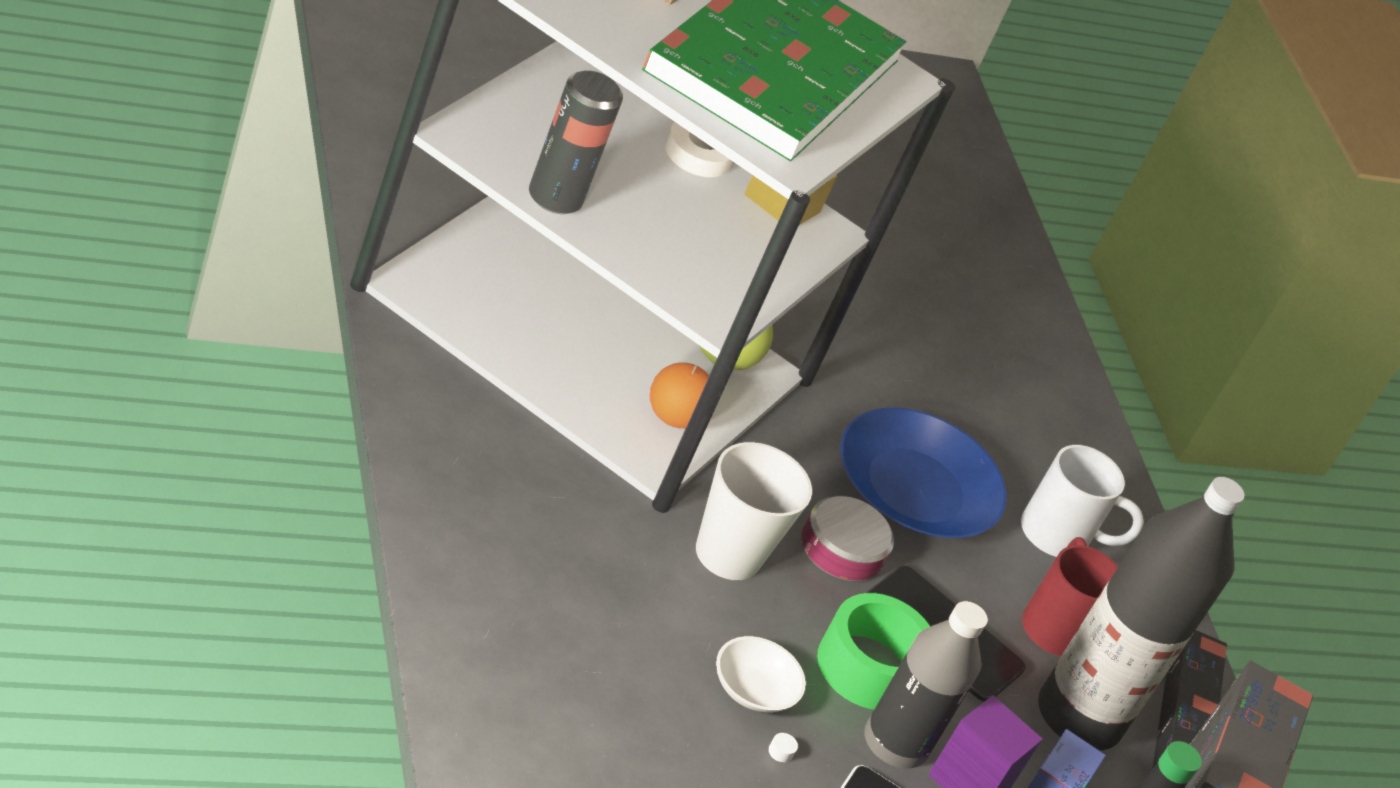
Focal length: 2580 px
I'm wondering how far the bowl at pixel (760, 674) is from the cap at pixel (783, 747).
approximately 0.09 meters

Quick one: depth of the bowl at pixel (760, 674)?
approximately 2.33 meters

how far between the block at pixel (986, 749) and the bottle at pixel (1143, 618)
approximately 0.18 meters

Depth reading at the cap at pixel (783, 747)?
approximately 2.26 meters

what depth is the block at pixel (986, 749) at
approximately 2.25 meters

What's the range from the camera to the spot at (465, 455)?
approximately 2.41 meters

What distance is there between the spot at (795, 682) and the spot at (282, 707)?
approximately 0.81 meters

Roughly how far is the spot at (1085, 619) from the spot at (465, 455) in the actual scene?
approximately 0.59 meters

